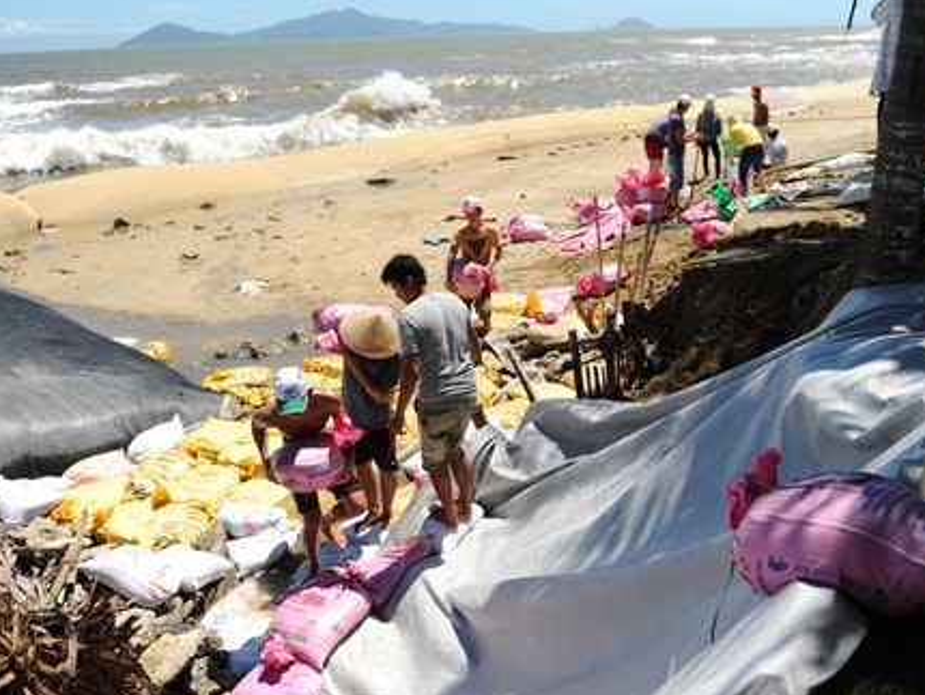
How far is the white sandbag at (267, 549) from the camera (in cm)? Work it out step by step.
Edge pixels: (227, 557), (300, 533)
Physical size ≈ 39.9 cm
Size in pixels = sqrt((300 - 227)^2 + (557 - 533)^2) = 77 px
Focal length ≈ 950 px
Depth = focal length * physical size / size in pixels = 950 * 39.9 / 77 = 492.3 cm
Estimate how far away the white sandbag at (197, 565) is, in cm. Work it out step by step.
Edge pixels: (180, 589), (231, 561)
Physical size ≈ 29.0 cm
Size in pixels = sqrt((231 - 180)^2 + (589 - 561)^2) = 58 px
Depth = focal length * physical size / size in pixels = 950 * 29.0 / 58 = 475.0 cm
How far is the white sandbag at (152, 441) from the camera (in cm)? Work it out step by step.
Edge pixels: (127, 456), (184, 425)
Physical size ≈ 40.1 cm
Size in pixels = sqrt((184 - 127)^2 + (456 - 425)^2) = 65 px
Depth = focal length * physical size / size in pixels = 950 * 40.1 / 65 = 586.1 cm
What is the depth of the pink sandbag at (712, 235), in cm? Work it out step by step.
Edge pixels: (690, 230), (729, 230)
Physical size ≈ 34.5 cm
Size in pixels = 729 - 690 = 39 px
Depth = focal length * physical size / size in pixels = 950 * 34.5 / 39 = 840.4 cm
